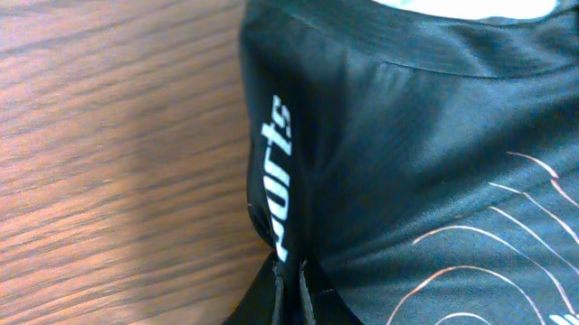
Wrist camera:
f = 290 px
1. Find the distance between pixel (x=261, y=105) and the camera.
Estimated at 10 cm.
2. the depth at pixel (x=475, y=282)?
It's about 12 cm away.
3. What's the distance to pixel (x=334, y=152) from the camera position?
11 cm from the camera.
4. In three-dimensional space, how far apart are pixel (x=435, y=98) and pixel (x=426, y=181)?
It's about 3 cm.
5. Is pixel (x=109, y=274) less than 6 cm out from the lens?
No.
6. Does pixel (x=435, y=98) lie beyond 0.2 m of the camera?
No.
